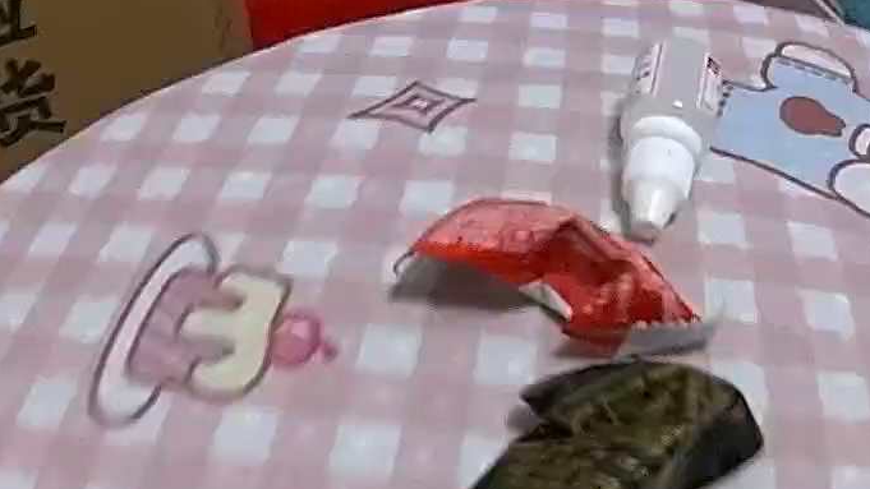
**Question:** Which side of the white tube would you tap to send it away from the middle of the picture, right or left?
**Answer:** left

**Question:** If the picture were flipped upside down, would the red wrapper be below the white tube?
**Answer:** no

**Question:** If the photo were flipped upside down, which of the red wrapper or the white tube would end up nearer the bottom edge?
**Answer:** the white tube

